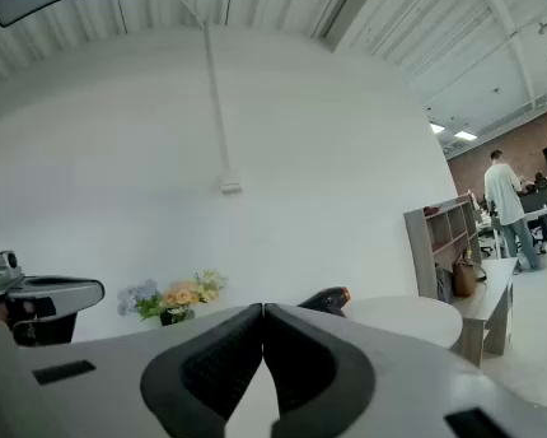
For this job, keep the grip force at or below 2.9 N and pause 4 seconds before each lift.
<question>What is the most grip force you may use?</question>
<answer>2.9 N</answer>
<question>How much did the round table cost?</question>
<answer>Can't tell from the photo.</answer>
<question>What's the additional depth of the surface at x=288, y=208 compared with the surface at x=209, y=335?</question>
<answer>Roughly 82.2 cm</answer>
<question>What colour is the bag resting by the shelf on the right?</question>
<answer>The bag is brown.</answer>
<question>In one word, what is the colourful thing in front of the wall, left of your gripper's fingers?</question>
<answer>Flowers</answer>
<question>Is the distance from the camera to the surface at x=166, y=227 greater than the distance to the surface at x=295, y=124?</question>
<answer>No</answer>
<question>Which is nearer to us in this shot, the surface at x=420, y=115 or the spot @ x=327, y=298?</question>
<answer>The spot @ x=327, y=298</answer>
